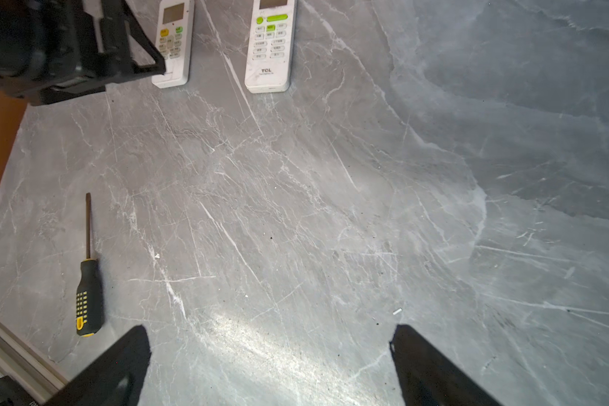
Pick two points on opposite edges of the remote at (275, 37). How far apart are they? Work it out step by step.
Actual size ~ 5.7 cm
Opposite edges: (249, 35), (293, 39)
Apparent size = sqrt((293 - 249)**2 + (39 - 35)**2) = 44 px
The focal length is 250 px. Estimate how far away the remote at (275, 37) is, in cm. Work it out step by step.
Depth = focal length * actual size / apparent size = 250 * 5.7 / 44 = 32.4 cm
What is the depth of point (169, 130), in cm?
35.8
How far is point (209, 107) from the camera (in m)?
0.342
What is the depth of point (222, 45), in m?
0.351
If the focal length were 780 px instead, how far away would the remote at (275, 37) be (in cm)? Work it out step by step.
Depth = focal length * actual size / apparent size = 780 * 5.7 / 44 = 101.0 cm
